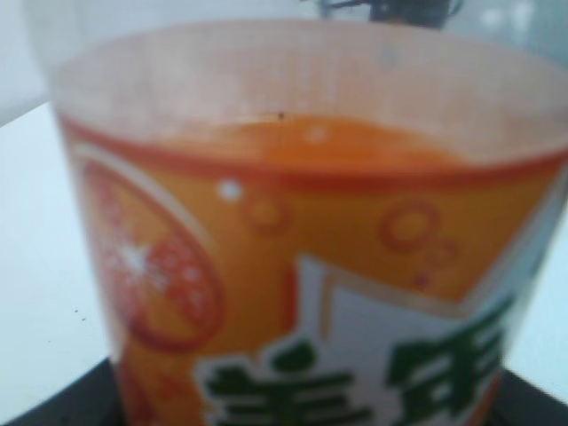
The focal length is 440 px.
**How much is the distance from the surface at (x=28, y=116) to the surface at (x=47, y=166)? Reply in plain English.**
From the surface at (x=28, y=116) to the surface at (x=47, y=166) it is 5.5 in.

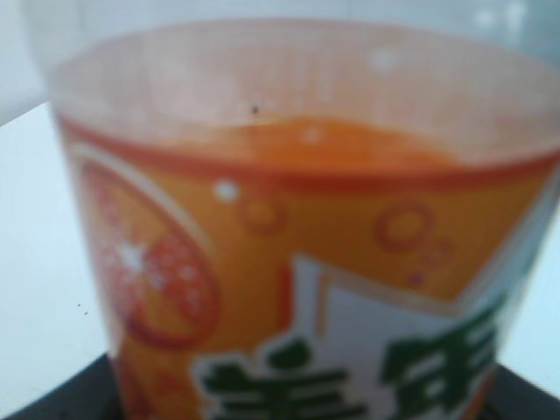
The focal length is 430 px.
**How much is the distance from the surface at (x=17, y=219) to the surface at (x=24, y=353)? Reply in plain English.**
From the surface at (x=17, y=219) to the surface at (x=24, y=353) it is 5.1 in.

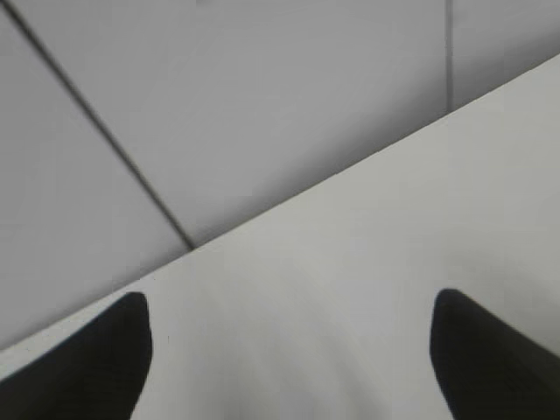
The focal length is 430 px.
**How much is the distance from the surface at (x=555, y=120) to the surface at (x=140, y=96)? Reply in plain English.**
From the surface at (x=555, y=120) to the surface at (x=140, y=96) it is 16.6 in.

